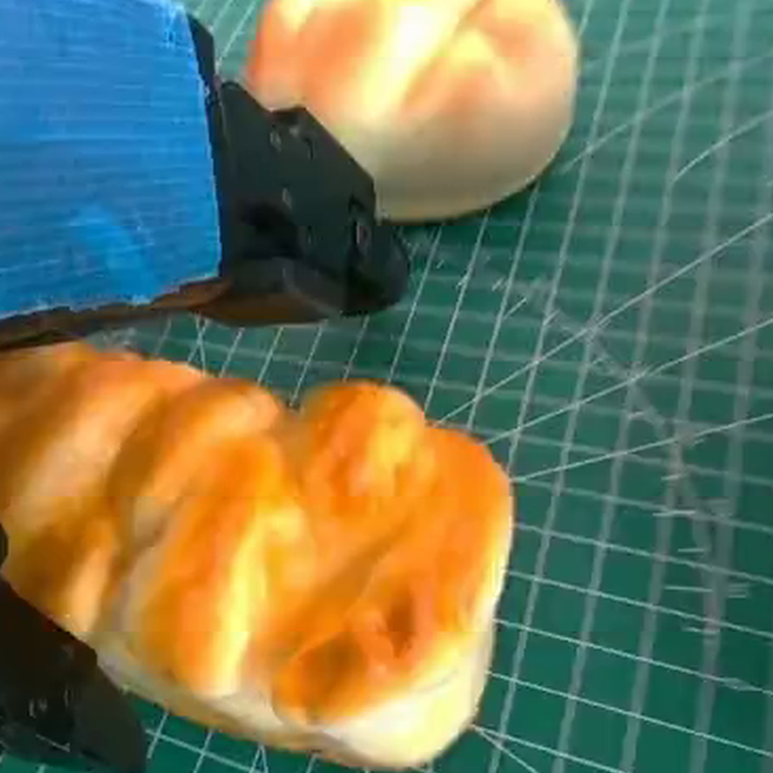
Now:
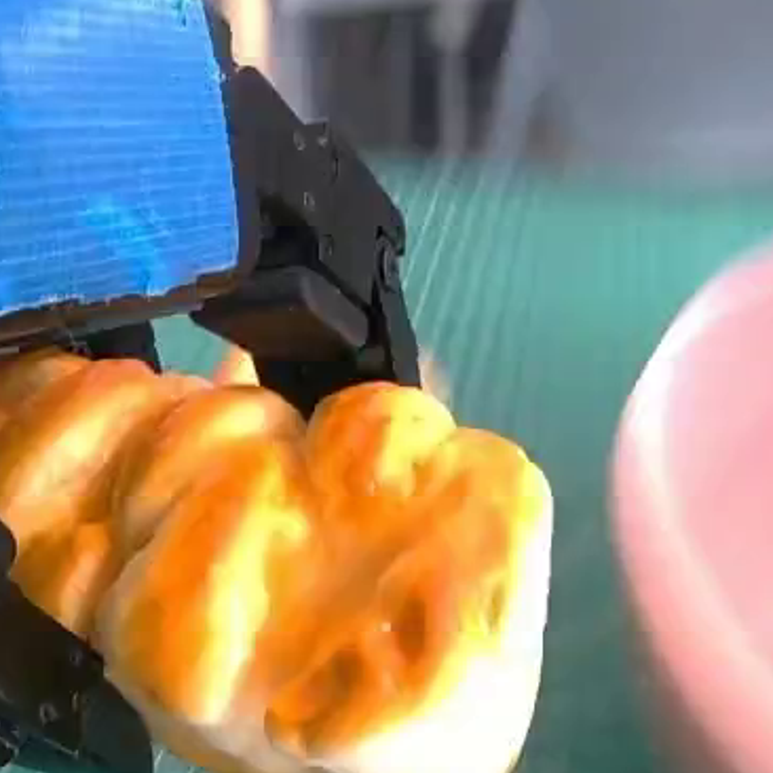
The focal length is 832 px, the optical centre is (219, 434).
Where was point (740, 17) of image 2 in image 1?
out of view
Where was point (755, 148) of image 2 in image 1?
out of view
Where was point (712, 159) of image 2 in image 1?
out of view
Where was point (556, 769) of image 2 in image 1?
[731, 499]
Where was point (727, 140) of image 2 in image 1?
out of view
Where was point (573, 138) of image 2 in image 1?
out of view
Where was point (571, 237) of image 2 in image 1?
out of view
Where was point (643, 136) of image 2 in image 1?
out of view
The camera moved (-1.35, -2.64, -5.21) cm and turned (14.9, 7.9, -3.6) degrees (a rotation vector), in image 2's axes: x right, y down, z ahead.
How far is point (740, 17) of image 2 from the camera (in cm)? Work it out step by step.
In image 1: out of view, so can't triangulate
Depth ≈ 74.1 cm
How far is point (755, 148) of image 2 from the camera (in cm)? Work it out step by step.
In image 1: out of view, so can't triangulate
Depth ≈ 84.0 cm
